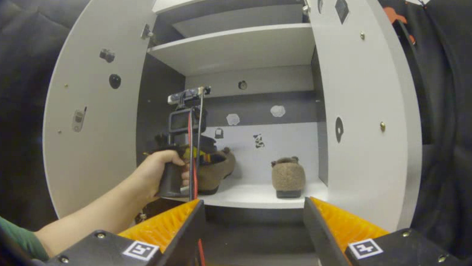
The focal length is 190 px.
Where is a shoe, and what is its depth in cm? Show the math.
Position in the image: (289, 176)
Opposite edges: (272, 178), (305, 176)
Span in pixels = √((305 − 272)² + (178 − 176)²) = 33 px
Physical span ≈ 7.0 cm
Depth = focal length × physical span ÷ span in pixels = 190 × 7.0 ÷ 33 = 40.3 cm
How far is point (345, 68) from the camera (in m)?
0.219
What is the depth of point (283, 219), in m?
0.577
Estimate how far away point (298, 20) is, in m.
0.607
